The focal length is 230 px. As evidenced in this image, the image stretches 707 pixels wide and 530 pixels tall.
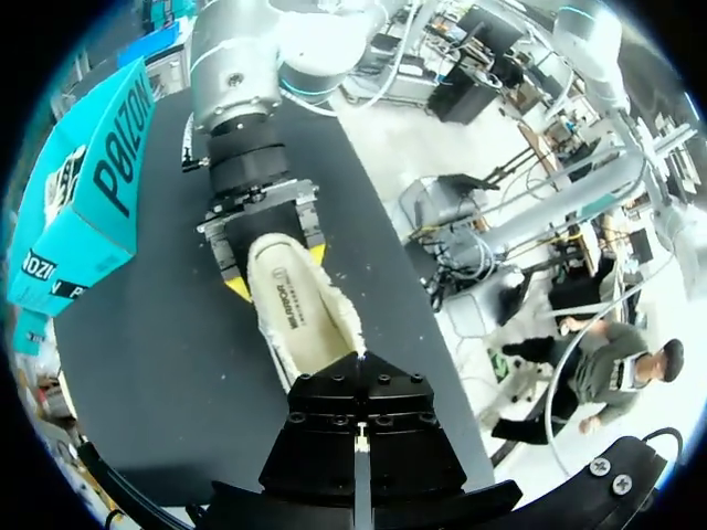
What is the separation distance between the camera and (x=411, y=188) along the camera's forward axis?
1007mm

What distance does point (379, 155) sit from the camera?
1362 mm

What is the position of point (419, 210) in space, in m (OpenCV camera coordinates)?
(0.268, -0.277, 1.012)

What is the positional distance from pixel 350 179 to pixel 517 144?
11.323 ft

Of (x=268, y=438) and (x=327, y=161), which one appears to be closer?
(x=268, y=438)

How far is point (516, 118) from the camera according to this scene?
2509 millimetres

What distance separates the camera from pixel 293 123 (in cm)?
34.9

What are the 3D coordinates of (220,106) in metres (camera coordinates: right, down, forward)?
(-0.121, -0.142, 0.136)

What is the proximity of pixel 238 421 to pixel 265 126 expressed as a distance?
1.048ft

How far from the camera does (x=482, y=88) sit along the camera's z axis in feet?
4.209

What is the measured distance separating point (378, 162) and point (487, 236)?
0.811 m

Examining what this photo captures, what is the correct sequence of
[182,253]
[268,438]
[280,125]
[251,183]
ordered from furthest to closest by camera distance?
[280,125] → [182,253] → [268,438] → [251,183]

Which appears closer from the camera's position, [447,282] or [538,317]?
[447,282]

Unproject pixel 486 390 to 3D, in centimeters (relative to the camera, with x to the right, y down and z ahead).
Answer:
(82.3, 77.5, 121.6)

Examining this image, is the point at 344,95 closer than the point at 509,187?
Yes

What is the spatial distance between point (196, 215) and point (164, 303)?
0.125 m

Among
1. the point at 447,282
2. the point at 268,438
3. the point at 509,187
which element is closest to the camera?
the point at 268,438

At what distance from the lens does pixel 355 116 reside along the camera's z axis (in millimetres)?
1409

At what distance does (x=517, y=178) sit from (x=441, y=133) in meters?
0.985

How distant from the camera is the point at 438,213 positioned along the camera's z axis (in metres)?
0.973

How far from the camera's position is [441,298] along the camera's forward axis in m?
1.079

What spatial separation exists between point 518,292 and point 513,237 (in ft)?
1.063

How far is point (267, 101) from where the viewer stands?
0.162 meters
